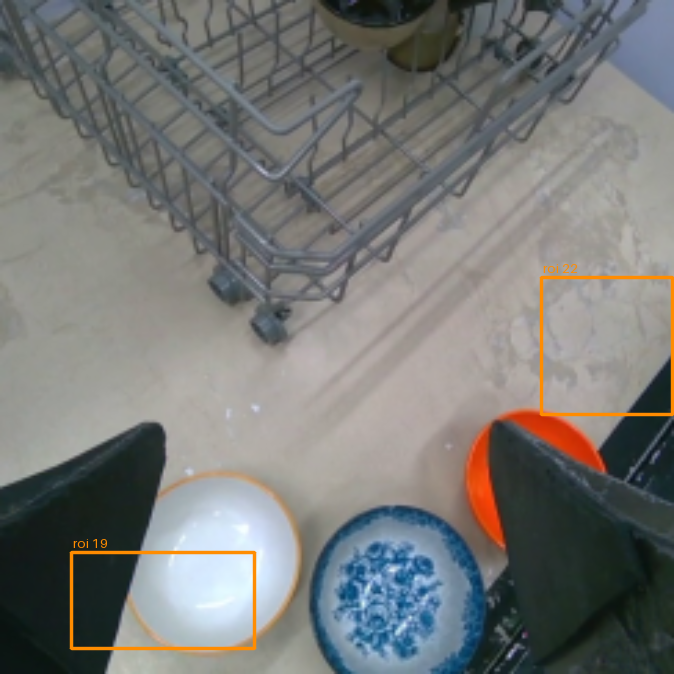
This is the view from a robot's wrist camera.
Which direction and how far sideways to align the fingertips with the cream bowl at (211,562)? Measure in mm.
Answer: left by 94
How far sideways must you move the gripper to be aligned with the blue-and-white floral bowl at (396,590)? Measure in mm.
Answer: right by 39
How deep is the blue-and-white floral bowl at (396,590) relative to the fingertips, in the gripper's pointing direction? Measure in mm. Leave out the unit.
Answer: 54
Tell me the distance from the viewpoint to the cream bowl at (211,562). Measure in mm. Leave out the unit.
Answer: 385
